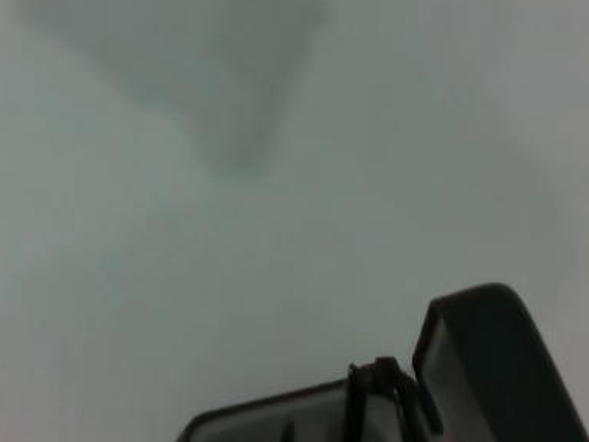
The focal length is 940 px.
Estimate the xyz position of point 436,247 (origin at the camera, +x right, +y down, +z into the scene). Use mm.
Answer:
(44, 8, 298)

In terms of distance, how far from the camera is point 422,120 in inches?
12.62

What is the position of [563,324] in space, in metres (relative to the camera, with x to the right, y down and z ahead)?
(0.086, 0.033, 0.309)

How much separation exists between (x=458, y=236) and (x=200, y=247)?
0.086m

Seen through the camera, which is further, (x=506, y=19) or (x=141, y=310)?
(x=506, y=19)

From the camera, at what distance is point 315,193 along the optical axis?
29.0cm

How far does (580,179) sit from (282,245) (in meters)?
0.124

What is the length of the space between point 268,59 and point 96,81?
60 millimetres

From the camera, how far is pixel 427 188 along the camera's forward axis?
1.008ft

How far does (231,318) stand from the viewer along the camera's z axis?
0.261m

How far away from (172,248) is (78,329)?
37 mm

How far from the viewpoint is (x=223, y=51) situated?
0.994 feet

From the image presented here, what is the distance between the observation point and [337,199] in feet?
0.958

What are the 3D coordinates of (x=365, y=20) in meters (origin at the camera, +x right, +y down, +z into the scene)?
(0.025, -0.070, 0.332)

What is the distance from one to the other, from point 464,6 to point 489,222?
0.299ft

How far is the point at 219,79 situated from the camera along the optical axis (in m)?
0.297

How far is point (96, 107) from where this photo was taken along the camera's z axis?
276 millimetres

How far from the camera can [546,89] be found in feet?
1.164

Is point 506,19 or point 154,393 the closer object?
point 154,393

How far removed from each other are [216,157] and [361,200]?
0.048 m
